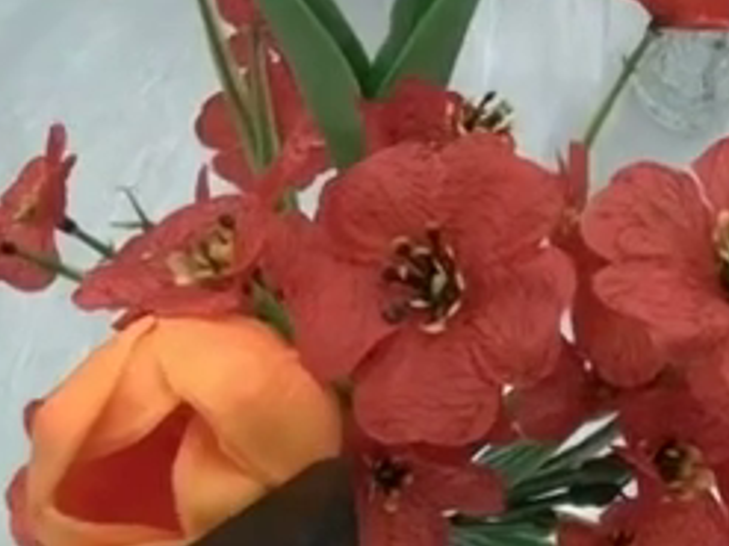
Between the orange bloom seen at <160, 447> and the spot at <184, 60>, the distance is 0.50m.
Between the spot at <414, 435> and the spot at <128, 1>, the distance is 0.54m.
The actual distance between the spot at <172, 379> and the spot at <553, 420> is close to 0.06m.
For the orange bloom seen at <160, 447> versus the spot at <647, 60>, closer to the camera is the orange bloom seen at <160, 447>.
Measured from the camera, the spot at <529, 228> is 0.11m away.
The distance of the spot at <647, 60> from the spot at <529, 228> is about 0.50m.
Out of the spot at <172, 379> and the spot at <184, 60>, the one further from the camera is the spot at <184, 60>.
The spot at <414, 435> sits 0.11m from the camera.
